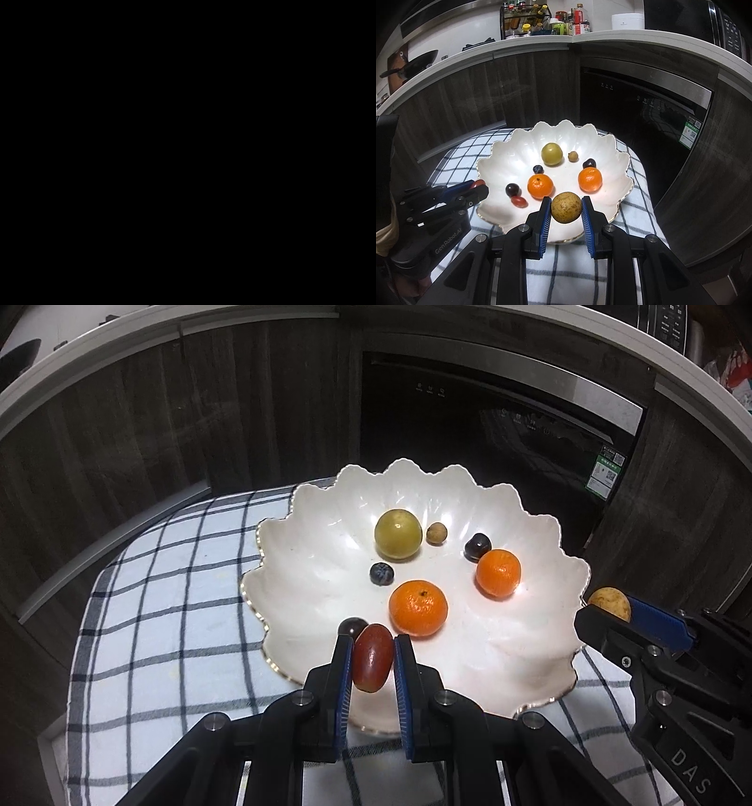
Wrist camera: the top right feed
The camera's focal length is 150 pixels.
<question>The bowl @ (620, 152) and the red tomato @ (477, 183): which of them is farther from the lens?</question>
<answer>bowl</answer>
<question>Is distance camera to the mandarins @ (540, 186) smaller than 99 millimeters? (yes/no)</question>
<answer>no</answer>
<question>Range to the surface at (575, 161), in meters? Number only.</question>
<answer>0.333</answer>
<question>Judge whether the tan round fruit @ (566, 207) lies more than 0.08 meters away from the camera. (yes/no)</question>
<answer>yes</answer>
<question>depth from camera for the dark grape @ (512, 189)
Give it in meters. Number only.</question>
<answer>0.253</answer>
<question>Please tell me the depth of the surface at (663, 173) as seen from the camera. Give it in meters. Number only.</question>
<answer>0.415</answer>
